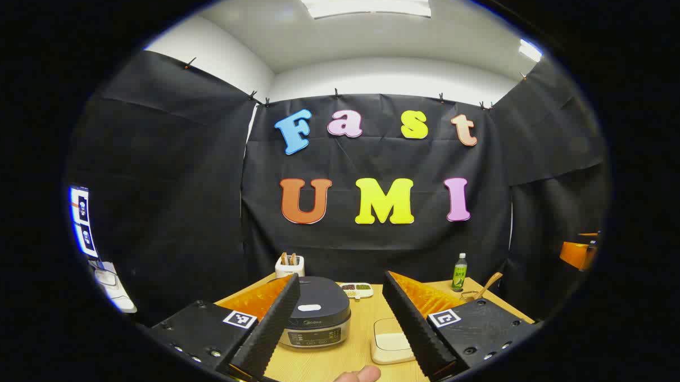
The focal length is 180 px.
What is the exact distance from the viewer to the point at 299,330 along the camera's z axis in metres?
0.247

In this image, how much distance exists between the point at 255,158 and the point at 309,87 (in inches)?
41.60

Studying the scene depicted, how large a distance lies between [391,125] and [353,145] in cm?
28.4

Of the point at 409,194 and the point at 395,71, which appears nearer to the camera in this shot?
the point at 409,194

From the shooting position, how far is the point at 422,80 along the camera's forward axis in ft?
3.713

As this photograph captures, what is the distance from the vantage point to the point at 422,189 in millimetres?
929

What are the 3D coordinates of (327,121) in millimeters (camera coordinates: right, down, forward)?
(-82, -501, 1061)

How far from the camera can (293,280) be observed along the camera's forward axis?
0.431ft

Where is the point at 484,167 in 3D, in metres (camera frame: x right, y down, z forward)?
(0.919, -0.186, 0.864)

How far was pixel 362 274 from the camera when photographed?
900 mm

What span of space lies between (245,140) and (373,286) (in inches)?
48.98

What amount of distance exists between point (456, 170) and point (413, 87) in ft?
2.856

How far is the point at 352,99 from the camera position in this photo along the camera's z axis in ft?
3.486

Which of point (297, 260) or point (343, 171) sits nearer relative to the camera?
point (297, 260)

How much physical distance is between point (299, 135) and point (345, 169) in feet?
1.303

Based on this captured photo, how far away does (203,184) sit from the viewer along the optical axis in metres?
0.756

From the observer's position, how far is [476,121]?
35.53 inches

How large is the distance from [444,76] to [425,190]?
125.7cm

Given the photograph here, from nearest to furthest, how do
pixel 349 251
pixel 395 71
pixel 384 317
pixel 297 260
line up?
pixel 384 317
pixel 297 260
pixel 349 251
pixel 395 71

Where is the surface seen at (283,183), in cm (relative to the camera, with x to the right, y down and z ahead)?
(-33.2, -5.2, 101.8)

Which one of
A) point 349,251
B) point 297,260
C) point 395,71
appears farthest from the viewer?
point 395,71

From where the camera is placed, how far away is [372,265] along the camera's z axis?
0.903 m

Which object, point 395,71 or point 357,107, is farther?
point 395,71
